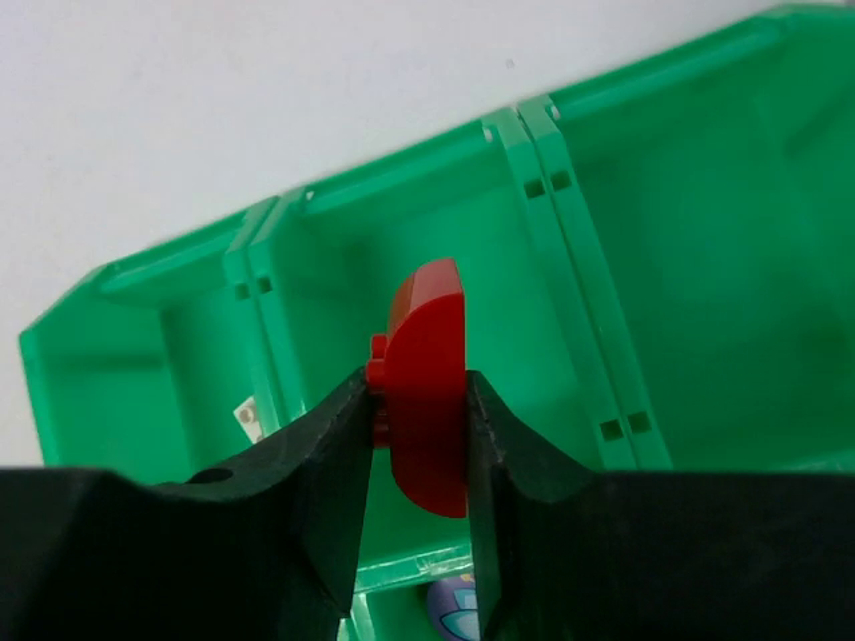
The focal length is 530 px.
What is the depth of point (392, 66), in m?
0.28
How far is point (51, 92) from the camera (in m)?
0.32
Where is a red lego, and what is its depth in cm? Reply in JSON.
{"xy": [428, 387], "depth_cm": 12.8}
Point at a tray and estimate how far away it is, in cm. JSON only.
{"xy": [561, 200], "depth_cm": 18.5}
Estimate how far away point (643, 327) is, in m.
0.25
